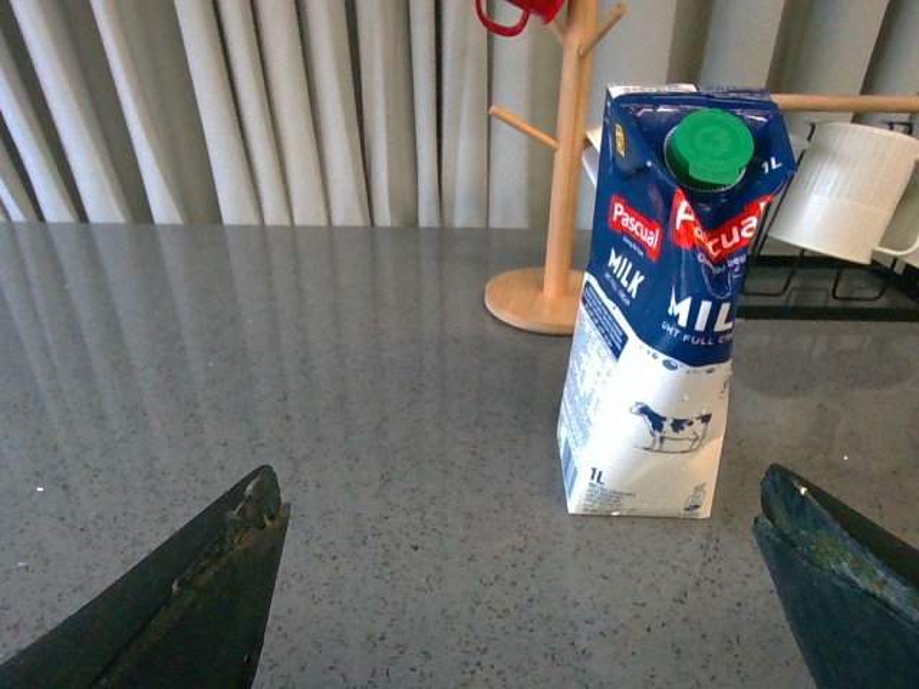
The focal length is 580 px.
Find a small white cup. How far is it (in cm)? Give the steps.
Location: (847, 187)
Edges: (839, 257), (872, 126)
Size in pixels = √((872 − 839)² + (257 − 126)²) = 135 px
True size ≈ 9.9 cm
Distance from the camera = focal length × true size / size in pixels = 580 × 9.9 / 135 = 42.5 cm
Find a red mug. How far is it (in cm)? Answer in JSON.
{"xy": [493, 27], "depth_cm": 42.5}
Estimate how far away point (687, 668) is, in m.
0.229
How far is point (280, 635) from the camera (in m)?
0.238
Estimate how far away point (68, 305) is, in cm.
52.2
